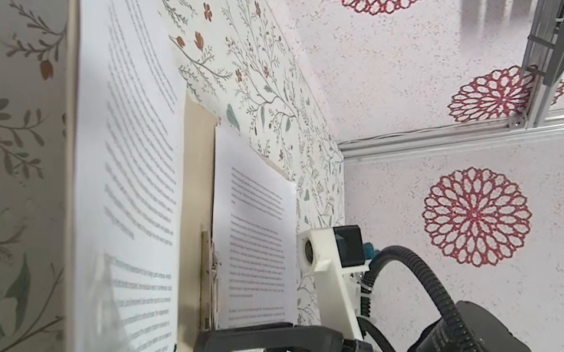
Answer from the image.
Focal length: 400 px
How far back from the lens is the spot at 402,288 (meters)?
about 0.858 meters
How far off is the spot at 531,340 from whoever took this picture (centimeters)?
about 74.1 centimeters
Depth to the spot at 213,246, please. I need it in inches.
about 13.3 inches
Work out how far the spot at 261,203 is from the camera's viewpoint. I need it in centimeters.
about 45.5 centimeters
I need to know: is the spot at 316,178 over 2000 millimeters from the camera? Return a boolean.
false
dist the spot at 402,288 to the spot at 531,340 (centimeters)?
about 24.5 centimeters
